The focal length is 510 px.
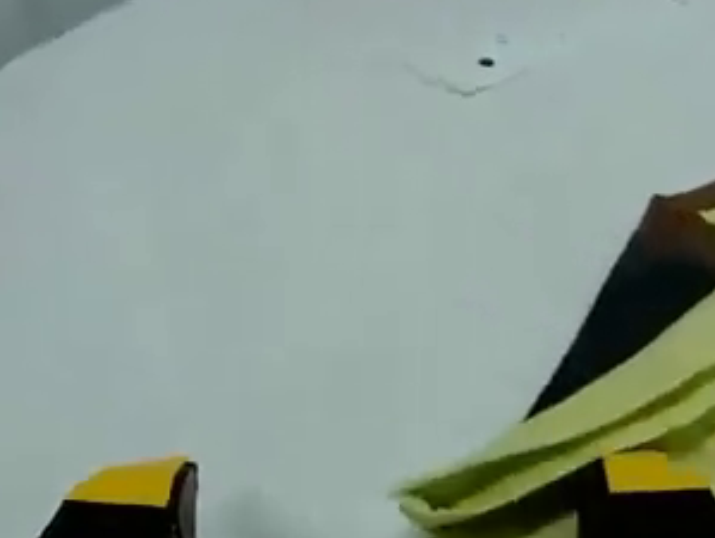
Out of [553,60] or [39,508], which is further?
[553,60]

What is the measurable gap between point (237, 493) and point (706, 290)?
16.5 cm

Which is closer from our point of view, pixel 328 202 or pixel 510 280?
pixel 510 280

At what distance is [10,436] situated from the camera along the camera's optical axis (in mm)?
168

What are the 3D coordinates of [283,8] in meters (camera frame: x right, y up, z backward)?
(-0.070, 0.239, -0.422)

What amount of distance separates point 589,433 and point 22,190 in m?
0.366

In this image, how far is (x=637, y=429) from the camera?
0.364 ft

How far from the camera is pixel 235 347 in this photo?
0.179m

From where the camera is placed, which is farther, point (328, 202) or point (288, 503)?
point (328, 202)

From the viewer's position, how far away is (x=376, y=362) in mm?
164

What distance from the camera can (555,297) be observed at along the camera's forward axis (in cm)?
16.4

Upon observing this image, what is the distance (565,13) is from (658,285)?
0.842 ft

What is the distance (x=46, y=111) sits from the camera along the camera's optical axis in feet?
1.312

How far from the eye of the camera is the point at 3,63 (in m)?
1.732

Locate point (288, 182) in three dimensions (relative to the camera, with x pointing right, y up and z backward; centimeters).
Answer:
(-3.3, 4.0, -23.6)

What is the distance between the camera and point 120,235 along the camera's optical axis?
23.9 cm

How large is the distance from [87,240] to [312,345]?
151 millimetres
